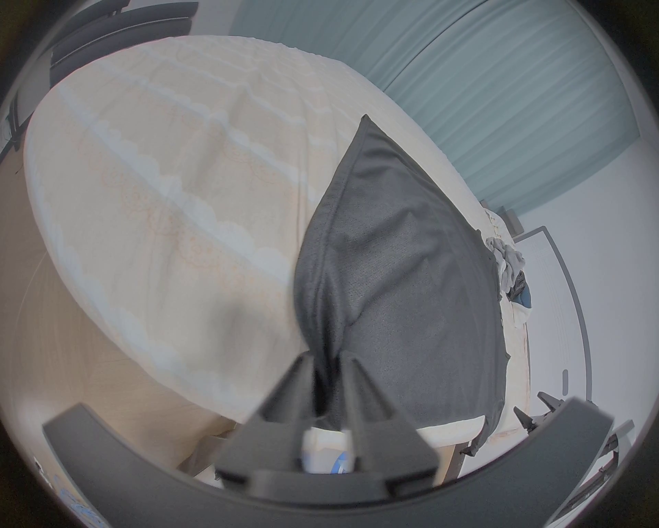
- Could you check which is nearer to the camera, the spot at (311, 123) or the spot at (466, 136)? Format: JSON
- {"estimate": "spot at (311, 123)"}
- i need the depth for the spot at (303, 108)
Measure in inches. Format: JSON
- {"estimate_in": 7.3}
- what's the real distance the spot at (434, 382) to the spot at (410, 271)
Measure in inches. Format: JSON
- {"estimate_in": 4.3}
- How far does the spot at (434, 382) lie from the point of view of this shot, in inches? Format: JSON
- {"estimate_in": 5.2}
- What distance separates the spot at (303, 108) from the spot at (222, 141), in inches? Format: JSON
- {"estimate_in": 5.5}
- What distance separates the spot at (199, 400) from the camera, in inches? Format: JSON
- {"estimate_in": 2.7}
